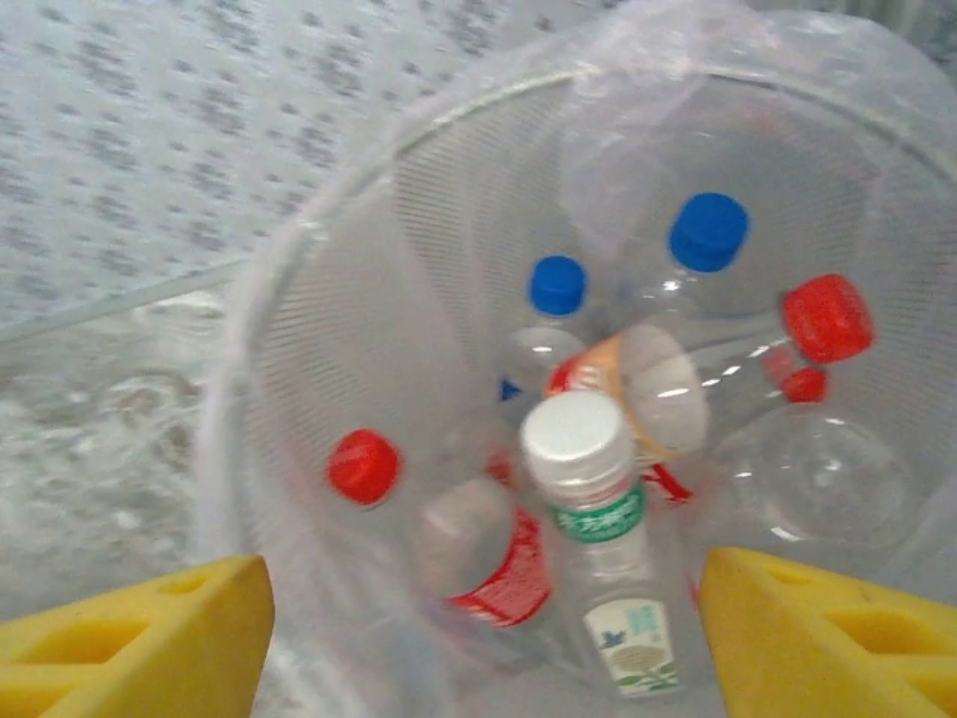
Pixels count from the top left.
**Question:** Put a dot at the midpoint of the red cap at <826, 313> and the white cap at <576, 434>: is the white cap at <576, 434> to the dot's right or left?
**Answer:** Left.

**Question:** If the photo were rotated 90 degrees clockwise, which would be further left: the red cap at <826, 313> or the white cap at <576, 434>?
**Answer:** The white cap.

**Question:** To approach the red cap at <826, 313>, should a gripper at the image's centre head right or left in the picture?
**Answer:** Right.

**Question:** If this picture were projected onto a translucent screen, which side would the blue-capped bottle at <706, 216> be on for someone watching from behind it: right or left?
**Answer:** Left.

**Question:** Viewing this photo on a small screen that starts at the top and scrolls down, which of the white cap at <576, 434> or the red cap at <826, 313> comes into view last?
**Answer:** The white cap.

